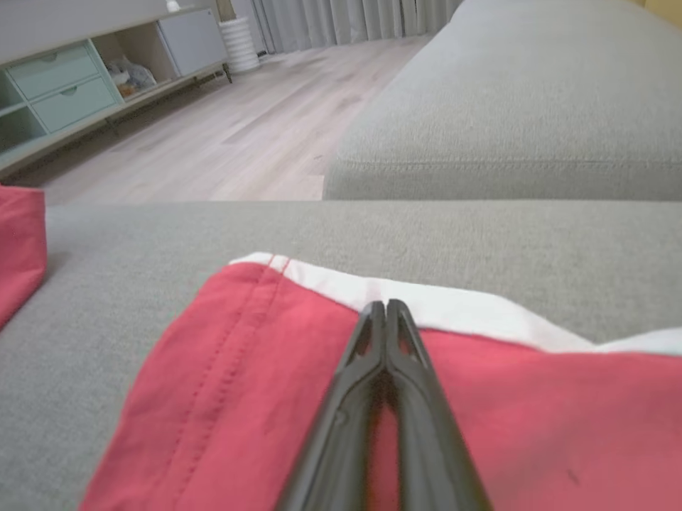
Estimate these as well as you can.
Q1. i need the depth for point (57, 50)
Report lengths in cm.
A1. 176.4 cm

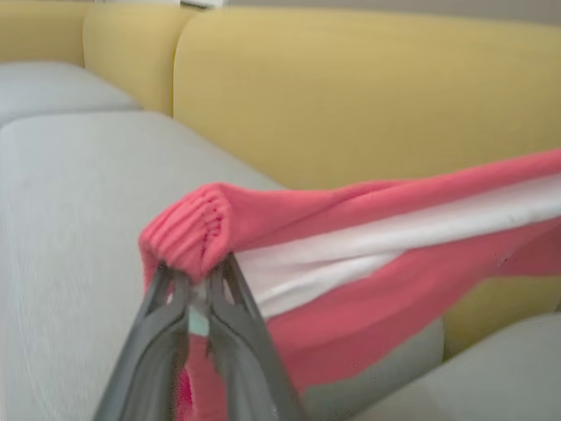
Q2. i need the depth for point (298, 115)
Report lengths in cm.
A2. 87.6 cm

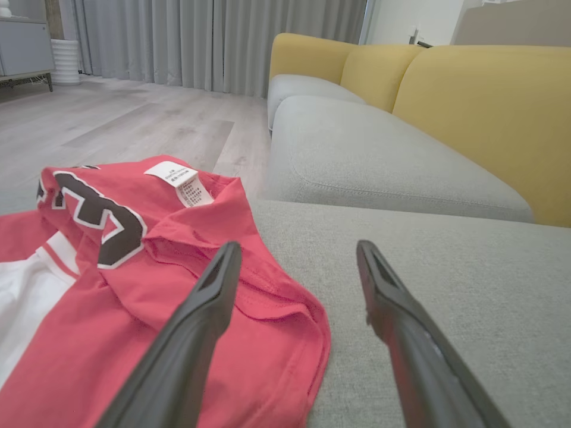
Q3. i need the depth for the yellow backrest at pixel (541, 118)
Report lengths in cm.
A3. 67.6 cm

